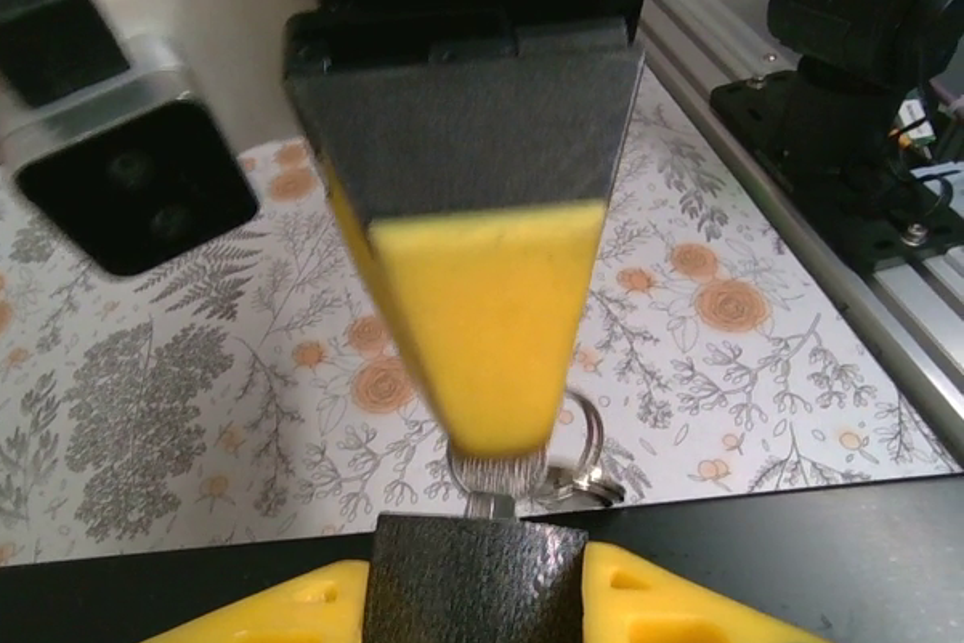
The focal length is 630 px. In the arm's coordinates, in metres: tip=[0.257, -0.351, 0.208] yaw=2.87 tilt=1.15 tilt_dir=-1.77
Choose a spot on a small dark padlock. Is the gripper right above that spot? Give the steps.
Small dark padlock: pixel (475, 614)
Spot straight below the gripper: (468, 585)
Error right in the picture ≈ 0.003 m
Error up in the picture ≈ -0.006 m
Picture right, in the arm's axes = (cos(yaw), sin(yaw)) = (cos(2.87), sin(2.87)) = (-0.963, 0.268)
Picture up, in the arm's axes = (-sin(yaw), cos(yaw)) = (-0.268, -0.963)
Move = error right * picture right + error up * picture up = 0.003 * (-0.963, 0.268) + (-0.006) * (-0.268, -0.963) = (-0.001, 0.007) m
Target = tip + move = (0.257, -0.351) + (-0.001, 0.007) = (0.256, -0.344) m
Length of the move = sqrt((-0.001)^2 + 0.007^2) = 0.007 m
Lined up (within 0.02 m)? 0.007 < 0.02, so yes
